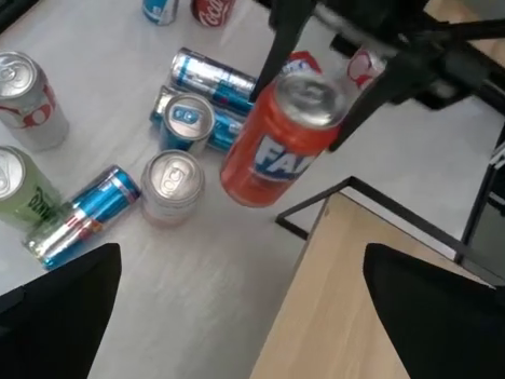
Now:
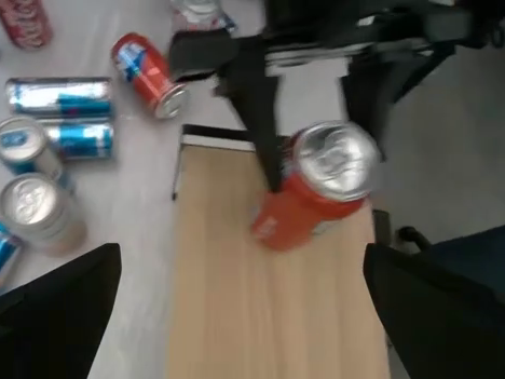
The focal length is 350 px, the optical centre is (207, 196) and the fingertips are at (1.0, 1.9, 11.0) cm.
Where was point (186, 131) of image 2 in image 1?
[350, 183]
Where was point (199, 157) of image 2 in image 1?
[347, 209]
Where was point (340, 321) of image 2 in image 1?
out of view
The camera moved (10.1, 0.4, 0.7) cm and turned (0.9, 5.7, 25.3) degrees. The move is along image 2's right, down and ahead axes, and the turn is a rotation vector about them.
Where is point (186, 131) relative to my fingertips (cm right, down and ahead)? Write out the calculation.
Same point in image 1: (350, 183)
Lens distortion: small
Without the rotation = (350, 183) rotated by (-0.9, -5.7, -25.3) degrees = (294, 138)
Disparity in x = 294 - 186 = 108 px
Pixels from centre = 294 - 207 = 87 px
Depth = (focal length * move right - pixels from centre * move ahead) / disparity = (350 * 10.1 - 87 * 0.7) / 108 = (3535 - 60.9) / 108 = 3474.1 / 108 = 32.2 cm
Right of the camera = (x - centre x) * depth / focal length = (186 - 207) * 32.2 / 350 = -1.9 cm
Down from the camera = (y - centre y) * depth / focal length = (131 - 196) * 32.2 / 350 = -6.0 cm
From the fingertips = (right, down, depth) - fingertips = (-1.9, -6.0, 32.2) - (1.0, 1.9, 11.0) = (-2.9, -7.9, 21.2) cm
Between the fingers? no
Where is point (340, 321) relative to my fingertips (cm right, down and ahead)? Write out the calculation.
Same point in image 1: out of view, so can't triangulate
Estimated depth: about 30.8 cm
Right of the camera = (x - centre x) * depth / focal length = (340 - 207) * 30.8 / 350 = 11.7 cm
Down from the camera = (y - centre y) * depth / focal length = (321 - 196) * 30.8 / 350 = 11.0 cm
From the fingertips = (right, down, depth) - fingertips = (11.7, 11.0, 30.8) - (1.0, 1.9, 11.0) = (10.7, 9.1, 19.8) cm
Between the fingers? no
